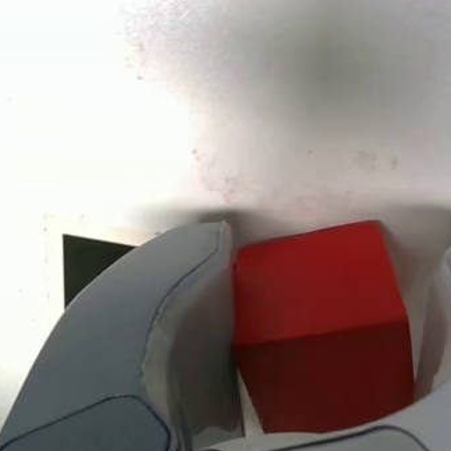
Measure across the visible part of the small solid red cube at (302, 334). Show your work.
Physical span ~ 3.9 cm
Edge pixels: (235, 348), (405, 314)
Span in the image = sqrt((405 - 235)**2 + (348 - 314)**2) = 173 px
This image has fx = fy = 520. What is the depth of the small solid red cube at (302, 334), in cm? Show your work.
Depth = focal length * physical span / span in the image = 520 * 3.9 / 173 = 11.7 cm
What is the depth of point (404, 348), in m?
0.118
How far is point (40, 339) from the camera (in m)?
0.180
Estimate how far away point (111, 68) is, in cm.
12.6
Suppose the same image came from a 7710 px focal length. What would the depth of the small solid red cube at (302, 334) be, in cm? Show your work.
Depth = focal length * physical span / span in the image = 7710 * 3.9 / 173 = 173.8 cm
